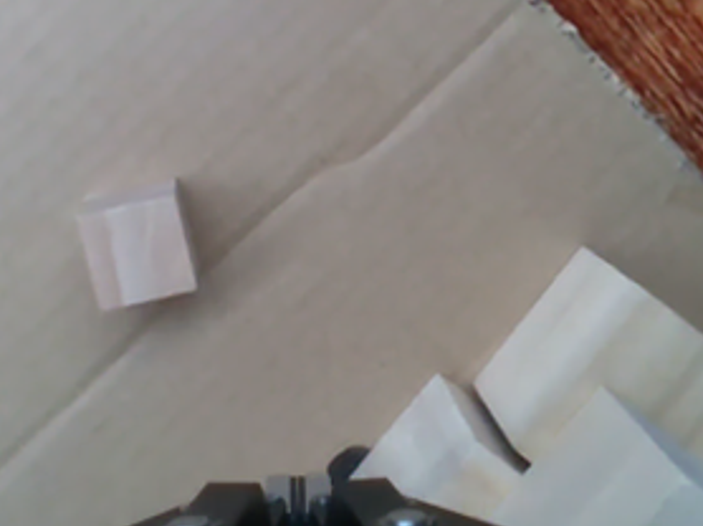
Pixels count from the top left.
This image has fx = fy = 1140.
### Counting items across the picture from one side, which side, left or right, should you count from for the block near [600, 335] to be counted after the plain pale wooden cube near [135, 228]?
left

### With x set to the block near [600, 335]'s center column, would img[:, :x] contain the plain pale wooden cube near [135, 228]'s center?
yes

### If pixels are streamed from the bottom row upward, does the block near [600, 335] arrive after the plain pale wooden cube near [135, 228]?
no

